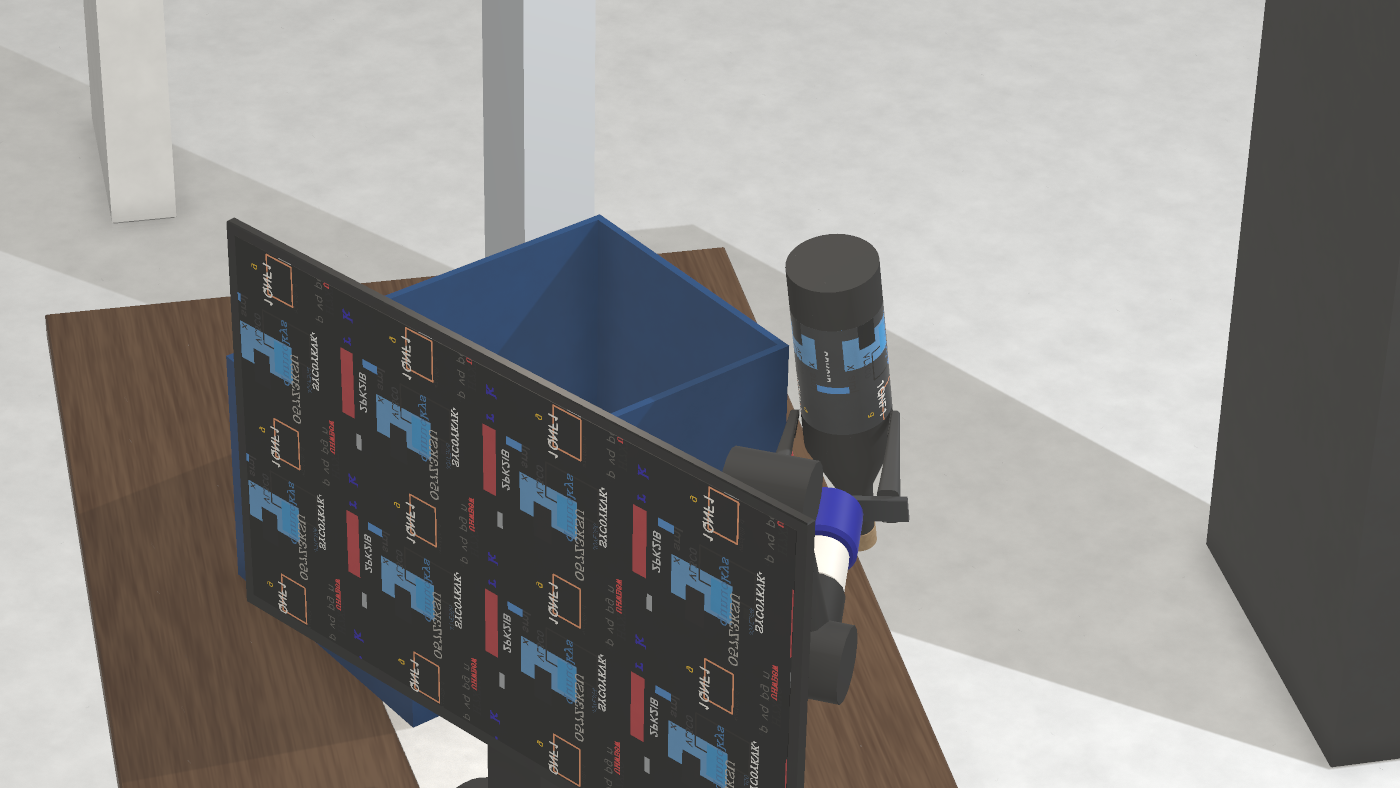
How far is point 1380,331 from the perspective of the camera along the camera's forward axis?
13.990 ft

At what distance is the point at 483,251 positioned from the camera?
17.966 feet

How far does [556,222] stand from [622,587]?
7.132 feet

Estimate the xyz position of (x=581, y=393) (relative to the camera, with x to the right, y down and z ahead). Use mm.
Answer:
(-105, 0, 3529)

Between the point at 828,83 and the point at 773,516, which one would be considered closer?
the point at 773,516

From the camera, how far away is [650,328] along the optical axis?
135.18 inches

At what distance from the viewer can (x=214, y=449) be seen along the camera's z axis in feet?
11.589

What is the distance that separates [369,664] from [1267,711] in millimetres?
1864

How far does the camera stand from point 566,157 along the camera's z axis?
4877mm

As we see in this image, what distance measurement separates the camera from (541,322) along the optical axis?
11.341 ft

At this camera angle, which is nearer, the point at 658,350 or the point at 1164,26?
the point at 658,350

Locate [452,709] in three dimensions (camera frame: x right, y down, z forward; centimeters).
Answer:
(-18.5, 23.6, 298.6)

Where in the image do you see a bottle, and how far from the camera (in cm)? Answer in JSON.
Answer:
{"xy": [841, 360], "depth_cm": 322.3}

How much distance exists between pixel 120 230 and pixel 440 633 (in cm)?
265.0

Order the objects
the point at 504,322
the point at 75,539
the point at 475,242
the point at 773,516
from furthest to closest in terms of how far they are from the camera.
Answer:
1. the point at 475,242
2. the point at 75,539
3. the point at 504,322
4. the point at 773,516

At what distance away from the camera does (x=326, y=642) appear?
3.066m

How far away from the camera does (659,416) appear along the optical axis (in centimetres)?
322.1

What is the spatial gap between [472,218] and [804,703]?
9.528 feet
